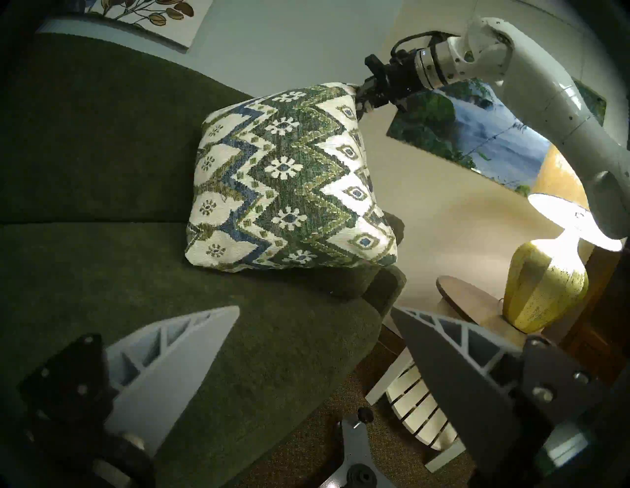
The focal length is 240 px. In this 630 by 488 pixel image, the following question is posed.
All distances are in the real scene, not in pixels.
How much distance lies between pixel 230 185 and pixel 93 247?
0.965ft

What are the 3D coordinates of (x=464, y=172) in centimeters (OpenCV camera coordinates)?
(88.2, -42.9, 131.5)

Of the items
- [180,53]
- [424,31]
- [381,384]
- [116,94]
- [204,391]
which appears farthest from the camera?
[424,31]

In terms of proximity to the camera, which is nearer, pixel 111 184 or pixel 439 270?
pixel 111 184

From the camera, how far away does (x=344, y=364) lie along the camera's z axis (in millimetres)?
483

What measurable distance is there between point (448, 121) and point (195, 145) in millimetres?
1427

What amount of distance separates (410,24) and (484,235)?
4.930 feet

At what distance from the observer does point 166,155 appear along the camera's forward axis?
1.868ft

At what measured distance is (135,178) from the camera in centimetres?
52.5

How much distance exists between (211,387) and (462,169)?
1575 mm

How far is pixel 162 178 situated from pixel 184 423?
1.841 ft

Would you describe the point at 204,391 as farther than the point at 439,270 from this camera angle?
No

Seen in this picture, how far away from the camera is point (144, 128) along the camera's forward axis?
0.51 m

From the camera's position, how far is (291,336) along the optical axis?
430mm

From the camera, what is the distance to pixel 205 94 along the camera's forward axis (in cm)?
63.1

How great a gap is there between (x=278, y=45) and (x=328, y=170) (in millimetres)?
1048

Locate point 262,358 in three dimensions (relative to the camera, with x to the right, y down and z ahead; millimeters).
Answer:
(-81, 178, 363)

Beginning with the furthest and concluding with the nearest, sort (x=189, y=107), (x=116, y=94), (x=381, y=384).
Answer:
(x=381, y=384)
(x=189, y=107)
(x=116, y=94)

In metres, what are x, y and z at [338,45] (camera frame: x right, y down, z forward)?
(0.145, -1.183, 1.266)

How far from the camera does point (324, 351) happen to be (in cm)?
44.9

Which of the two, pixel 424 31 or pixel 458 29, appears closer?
pixel 458 29

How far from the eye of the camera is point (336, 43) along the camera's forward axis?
4.082ft

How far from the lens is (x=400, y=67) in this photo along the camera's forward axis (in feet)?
1.29
